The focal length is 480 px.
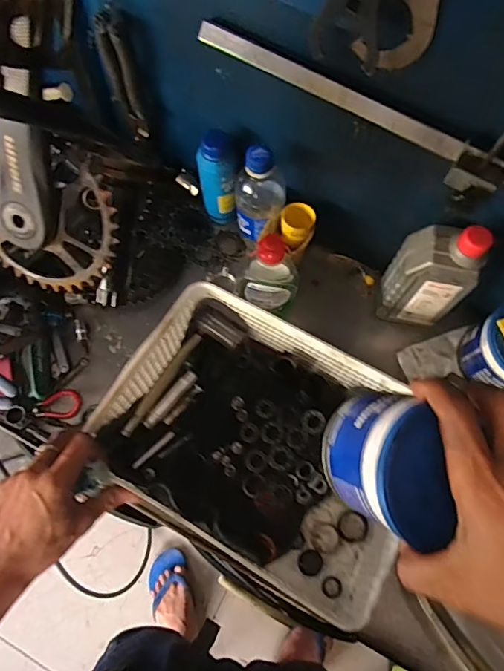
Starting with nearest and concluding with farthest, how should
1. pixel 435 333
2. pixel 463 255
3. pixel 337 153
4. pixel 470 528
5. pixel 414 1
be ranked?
pixel 470 528
pixel 414 1
pixel 463 255
pixel 337 153
pixel 435 333

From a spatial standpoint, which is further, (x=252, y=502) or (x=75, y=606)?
(x=75, y=606)

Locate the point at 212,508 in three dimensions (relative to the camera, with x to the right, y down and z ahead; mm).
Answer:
(-44, 195, 541)

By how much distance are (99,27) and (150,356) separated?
35.8 centimetres

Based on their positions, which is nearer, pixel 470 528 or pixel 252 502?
pixel 470 528

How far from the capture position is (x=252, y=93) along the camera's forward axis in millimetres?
527

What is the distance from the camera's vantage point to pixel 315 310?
690 mm

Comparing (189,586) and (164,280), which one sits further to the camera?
(189,586)

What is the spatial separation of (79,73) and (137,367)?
38.5cm

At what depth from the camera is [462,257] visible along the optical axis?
0.501 meters

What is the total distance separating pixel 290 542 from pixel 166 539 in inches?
34.94

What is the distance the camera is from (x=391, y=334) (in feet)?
2.148

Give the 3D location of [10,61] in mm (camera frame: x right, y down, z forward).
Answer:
(-121, -137, 242)

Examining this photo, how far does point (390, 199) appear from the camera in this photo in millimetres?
569

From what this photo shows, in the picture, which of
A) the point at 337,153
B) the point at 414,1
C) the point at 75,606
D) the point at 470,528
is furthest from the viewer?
the point at 75,606

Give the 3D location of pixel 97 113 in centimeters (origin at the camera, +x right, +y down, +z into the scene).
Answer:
(-21.1, -30.2, 65.5)

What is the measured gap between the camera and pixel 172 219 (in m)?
0.656

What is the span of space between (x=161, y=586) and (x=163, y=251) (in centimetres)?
97.7

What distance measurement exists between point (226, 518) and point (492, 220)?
0.436 metres

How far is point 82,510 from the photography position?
0.453 meters

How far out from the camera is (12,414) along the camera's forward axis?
566mm

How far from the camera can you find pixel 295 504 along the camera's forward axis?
1.784 feet

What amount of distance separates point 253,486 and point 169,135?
47.3cm
